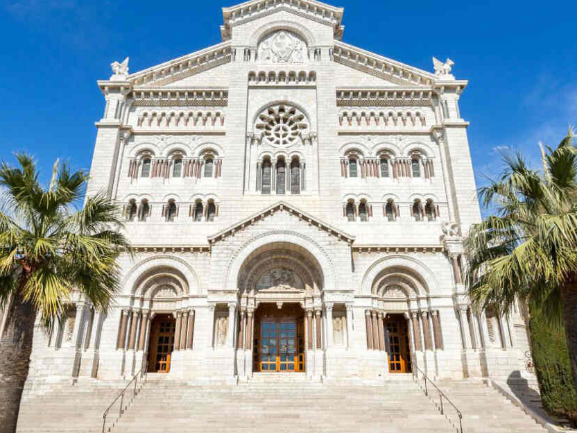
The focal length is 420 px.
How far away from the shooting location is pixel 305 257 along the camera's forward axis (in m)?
22.9

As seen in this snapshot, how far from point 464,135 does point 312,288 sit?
13.9m

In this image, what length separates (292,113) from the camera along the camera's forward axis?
93.7 feet

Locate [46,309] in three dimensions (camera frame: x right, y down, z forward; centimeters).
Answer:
(-506, 193, 866)

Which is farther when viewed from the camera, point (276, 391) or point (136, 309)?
point (136, 309)

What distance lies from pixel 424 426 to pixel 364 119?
19182mm

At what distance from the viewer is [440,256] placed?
23.7m

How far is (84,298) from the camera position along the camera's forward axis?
2166 centimetres

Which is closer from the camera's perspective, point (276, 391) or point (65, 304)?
point (65, 304)

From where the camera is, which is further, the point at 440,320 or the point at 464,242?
the point at 440,320

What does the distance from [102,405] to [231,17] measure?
26.6 m

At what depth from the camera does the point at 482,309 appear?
36.7 feet

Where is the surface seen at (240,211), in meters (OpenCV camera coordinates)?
(-2.85, -0.26, 24.62)

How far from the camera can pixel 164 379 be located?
2047cm

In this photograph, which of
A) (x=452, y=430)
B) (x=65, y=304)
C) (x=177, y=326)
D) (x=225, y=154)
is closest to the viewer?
(x=65, y=304)

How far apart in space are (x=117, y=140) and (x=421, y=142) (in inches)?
765

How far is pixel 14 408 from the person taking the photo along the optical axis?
8581mm

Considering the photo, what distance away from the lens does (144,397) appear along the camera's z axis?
1819cm

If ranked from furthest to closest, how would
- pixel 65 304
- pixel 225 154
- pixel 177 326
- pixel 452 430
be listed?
pixel 225 154 → pixel 177 326 → pixel 452 430 → pixel 65 304

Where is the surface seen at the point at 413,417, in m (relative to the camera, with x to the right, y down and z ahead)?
(4.83, 7.78, 16.22)

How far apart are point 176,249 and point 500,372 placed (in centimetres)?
1768

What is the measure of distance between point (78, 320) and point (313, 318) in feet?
39.8

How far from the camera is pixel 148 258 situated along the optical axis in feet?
76.9
